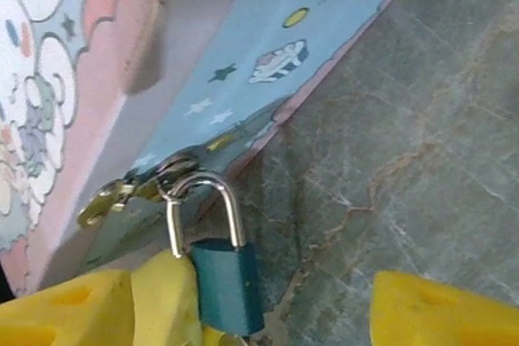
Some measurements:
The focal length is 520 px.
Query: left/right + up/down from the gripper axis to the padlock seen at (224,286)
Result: left 0.8 centimetres; down 4.3 centimetres
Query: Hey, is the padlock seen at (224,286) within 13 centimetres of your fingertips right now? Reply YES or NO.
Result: YES
